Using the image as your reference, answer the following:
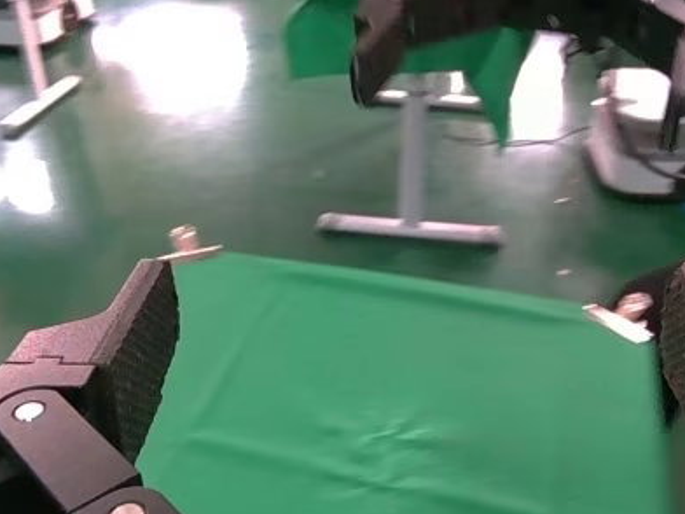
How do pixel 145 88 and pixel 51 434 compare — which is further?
pixel 145 88

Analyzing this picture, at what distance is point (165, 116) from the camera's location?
2.874 meters

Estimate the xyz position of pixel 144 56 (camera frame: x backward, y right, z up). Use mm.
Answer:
(-3338, -862, 875)

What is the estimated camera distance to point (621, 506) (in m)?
0.658

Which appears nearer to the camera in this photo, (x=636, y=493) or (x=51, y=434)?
(x=51, y=434)

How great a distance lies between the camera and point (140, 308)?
0.138 metres

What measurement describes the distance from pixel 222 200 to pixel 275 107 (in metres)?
0.696

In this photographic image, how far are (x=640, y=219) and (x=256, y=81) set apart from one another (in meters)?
1.643

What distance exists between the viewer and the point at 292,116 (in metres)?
2.875

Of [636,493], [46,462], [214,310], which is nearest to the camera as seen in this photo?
[46,462]

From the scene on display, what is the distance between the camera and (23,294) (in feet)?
6.578

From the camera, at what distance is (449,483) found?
0.681 m

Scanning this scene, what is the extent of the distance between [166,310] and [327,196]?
2.267 m

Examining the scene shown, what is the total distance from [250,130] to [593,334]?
6.908ft

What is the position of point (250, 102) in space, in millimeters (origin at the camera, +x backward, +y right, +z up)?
(-2984, -356, 606)

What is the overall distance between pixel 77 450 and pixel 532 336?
0.783 m

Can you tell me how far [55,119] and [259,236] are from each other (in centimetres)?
110.2

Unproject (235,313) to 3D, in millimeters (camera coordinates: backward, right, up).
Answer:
(-871, -121, -64)

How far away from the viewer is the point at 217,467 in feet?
2.284

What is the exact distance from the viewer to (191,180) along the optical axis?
2481 millimetres

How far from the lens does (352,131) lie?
277.5 centimetres

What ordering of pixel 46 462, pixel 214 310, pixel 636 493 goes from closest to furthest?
pixel 46 462
pixel 636 493
pixel 214 310

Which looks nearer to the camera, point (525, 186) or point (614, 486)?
point (614, 486)
